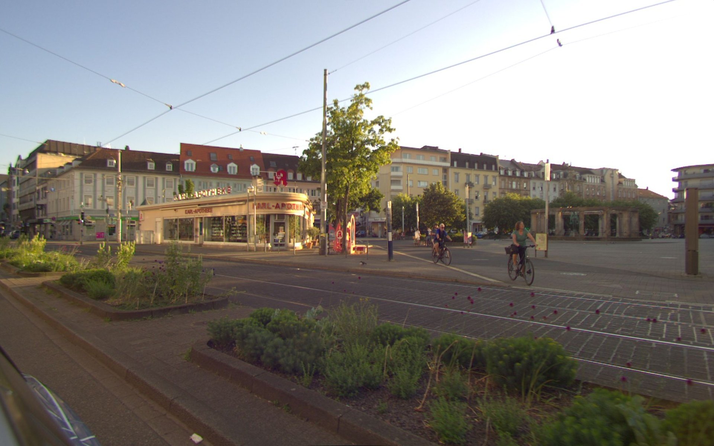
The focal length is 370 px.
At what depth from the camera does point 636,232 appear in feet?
129

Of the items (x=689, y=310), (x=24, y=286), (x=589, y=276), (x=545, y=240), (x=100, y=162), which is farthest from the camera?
(x=100, y=162)

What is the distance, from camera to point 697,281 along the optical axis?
36.7ft

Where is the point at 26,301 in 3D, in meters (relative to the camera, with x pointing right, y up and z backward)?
(-6.64, -1.58, -7.57)

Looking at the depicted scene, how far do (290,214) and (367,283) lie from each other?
1702 centimetres

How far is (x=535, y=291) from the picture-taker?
29.8 feet

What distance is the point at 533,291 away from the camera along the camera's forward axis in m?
9.15

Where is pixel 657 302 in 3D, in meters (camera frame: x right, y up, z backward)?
(6.43, -1.65, -7.80)

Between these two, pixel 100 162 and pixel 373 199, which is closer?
pixel 373 199

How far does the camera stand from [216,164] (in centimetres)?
7051

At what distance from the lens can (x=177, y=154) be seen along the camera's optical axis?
228 feet

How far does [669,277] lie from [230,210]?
25705mm

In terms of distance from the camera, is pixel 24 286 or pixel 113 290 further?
pixel 24 286

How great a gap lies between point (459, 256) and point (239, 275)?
14613 mm

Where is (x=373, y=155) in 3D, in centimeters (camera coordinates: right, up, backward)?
(141, 422, -2418)

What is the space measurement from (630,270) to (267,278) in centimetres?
1283

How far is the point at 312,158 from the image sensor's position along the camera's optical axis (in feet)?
77.7

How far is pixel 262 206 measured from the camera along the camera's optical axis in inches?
1030

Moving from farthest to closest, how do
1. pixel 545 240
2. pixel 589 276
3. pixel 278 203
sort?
pixel 545 240
pixel 278 203
pixel 589 276

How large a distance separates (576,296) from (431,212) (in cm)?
2901

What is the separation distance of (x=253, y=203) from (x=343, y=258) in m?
9.41

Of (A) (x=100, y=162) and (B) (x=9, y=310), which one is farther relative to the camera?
(A) (x=100, y=162)

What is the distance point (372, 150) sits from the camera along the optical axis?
77.7 ft
